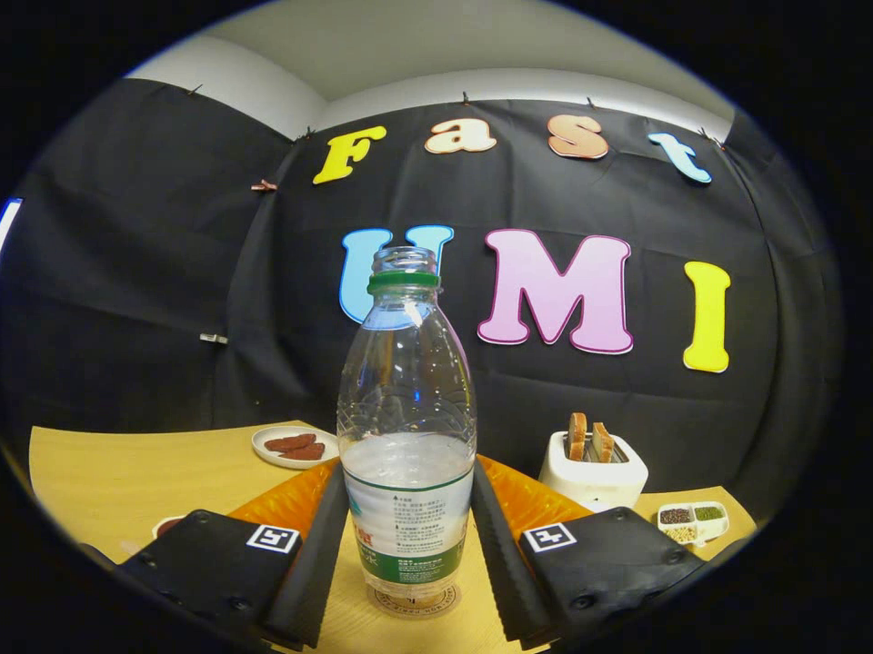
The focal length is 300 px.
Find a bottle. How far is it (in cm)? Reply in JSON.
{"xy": [406, 405], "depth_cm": 10.1}
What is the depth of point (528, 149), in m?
0.668
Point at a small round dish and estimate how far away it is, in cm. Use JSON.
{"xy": [277, 432], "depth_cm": 63.0}
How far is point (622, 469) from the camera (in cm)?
23.7
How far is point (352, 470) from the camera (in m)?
0.104
